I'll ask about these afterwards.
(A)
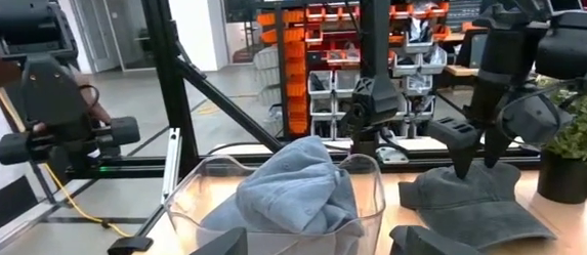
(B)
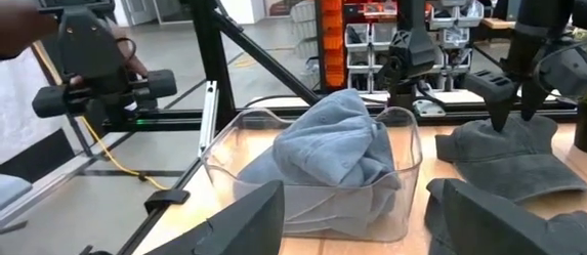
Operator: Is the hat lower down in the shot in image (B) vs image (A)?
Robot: no
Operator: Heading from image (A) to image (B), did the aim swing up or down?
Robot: down
